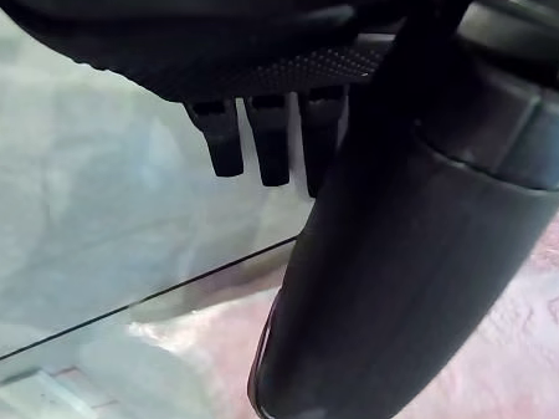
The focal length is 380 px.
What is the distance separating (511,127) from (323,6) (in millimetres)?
33

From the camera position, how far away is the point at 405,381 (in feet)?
0.230

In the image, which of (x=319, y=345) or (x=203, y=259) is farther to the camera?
(x=203, y=259)

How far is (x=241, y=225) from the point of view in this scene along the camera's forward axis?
233 mm

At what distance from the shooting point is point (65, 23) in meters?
0.062

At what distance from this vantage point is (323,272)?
0.064m

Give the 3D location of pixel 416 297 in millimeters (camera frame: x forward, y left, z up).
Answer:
(57, -22, -14)

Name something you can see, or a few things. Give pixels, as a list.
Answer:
- glass panel (52, 210)

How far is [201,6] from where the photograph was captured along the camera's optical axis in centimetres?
5.7

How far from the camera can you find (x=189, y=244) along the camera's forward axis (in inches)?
9.95

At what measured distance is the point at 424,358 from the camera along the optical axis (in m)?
0.065

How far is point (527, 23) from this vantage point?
0.141ft

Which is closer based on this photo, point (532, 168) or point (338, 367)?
point (532, 168)

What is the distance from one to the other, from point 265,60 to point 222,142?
0.235 ft

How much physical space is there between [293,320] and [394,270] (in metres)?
0.024

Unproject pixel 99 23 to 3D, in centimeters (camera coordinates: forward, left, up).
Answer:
(6.2, 2.9, 3.0)

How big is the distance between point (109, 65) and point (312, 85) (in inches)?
1.55

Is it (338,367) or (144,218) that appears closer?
(338,367)
